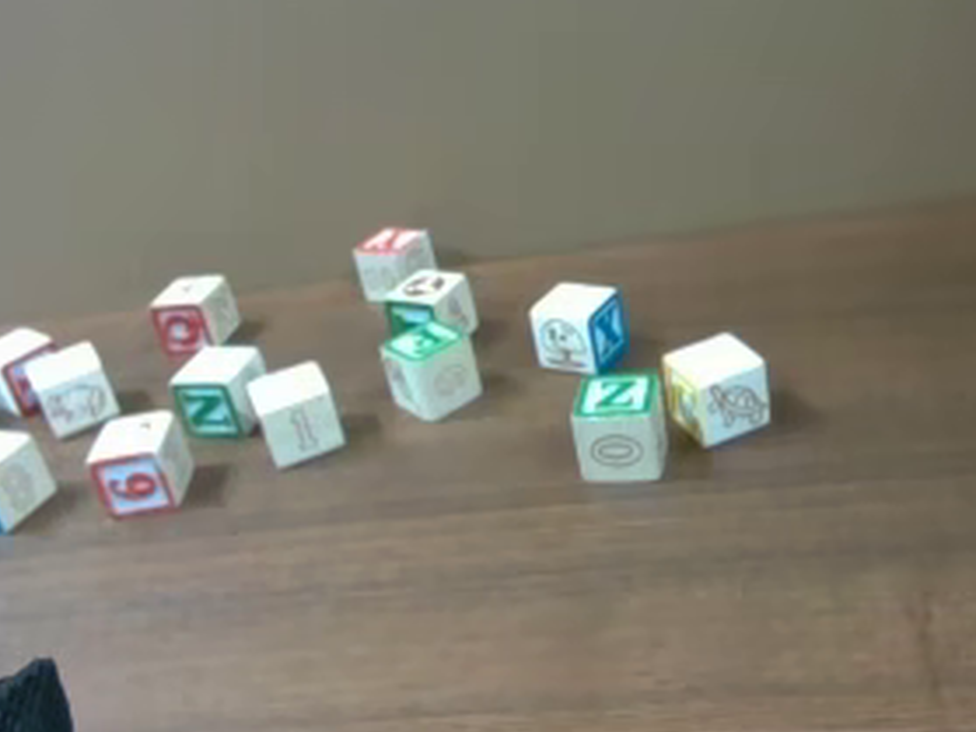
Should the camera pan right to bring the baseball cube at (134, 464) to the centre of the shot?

no

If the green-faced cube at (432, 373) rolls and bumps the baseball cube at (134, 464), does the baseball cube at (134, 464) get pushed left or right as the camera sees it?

left

